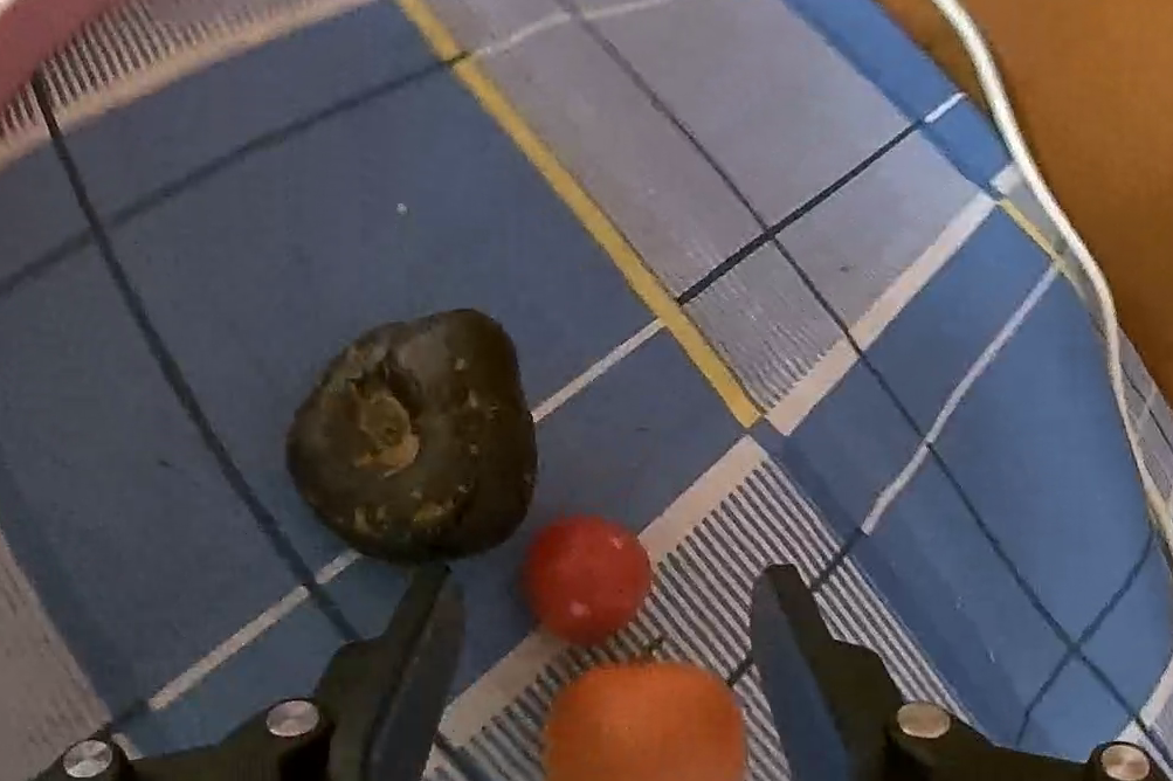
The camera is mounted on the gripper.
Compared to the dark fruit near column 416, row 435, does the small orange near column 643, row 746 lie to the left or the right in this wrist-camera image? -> Right
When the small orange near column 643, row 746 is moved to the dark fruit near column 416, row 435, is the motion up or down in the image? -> Up
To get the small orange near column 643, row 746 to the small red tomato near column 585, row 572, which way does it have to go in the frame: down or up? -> Up
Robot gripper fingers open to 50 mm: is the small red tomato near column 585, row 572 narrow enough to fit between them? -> Yes
